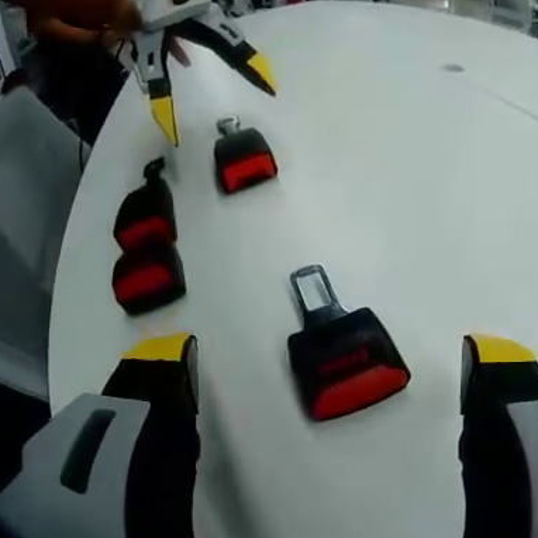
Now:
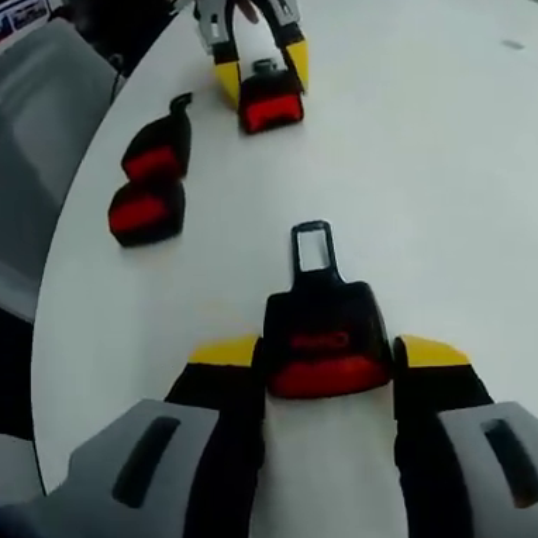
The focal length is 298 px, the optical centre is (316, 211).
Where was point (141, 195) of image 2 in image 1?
[143, 263]
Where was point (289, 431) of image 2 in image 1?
[325, 448]
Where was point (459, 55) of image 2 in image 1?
[407, 87]
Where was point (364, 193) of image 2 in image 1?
[345, 234]
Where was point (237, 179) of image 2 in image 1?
[227, 238]
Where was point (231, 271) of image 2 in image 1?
[242, 322]
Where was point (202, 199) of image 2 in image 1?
[197, 260]
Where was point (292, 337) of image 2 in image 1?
[316, 366]
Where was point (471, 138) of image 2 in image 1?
[430, 166]
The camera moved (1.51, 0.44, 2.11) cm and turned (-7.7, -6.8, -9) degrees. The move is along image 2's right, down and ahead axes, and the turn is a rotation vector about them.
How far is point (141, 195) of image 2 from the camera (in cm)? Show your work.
Match in image 1: (143, 263)
Lens distortion: too large to triangulate
Depth ≈ 16.9 cm
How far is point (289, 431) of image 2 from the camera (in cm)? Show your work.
Match in image 1: (325, 448)
Lens distortion: too large to triangulate
Depth ≈ 10.5 cm
